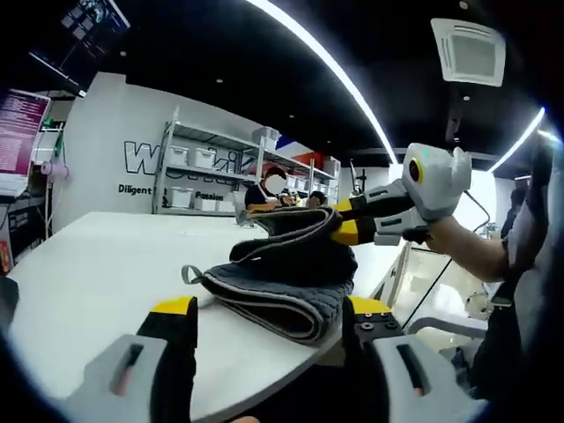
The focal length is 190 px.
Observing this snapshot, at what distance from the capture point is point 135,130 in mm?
1899

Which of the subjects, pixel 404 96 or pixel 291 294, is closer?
pixel 291 294

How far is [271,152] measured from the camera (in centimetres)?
310.7

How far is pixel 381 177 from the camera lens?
4.884 meters

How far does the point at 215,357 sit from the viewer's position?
0.386ft

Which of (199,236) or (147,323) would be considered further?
(199,236)

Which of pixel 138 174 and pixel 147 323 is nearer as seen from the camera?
pixel 147 323

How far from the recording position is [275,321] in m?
0.170

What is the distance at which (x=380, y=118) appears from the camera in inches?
116.54

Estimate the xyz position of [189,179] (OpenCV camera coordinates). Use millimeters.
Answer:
(-1364, -529, 2681)

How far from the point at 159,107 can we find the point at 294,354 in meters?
3.175

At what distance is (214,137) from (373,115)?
2.576m

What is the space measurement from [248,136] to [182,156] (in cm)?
169.1

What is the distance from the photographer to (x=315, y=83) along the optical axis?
2.248 meters

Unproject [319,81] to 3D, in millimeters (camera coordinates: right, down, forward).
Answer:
(651, -1945, 2194)

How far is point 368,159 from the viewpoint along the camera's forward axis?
493.6 centimetres

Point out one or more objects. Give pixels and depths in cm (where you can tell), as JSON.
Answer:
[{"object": "white table", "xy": [88, 264]}, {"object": "half-folded grey towel", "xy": [273, 295], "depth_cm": 16.7}]

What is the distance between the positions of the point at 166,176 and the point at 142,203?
536mm
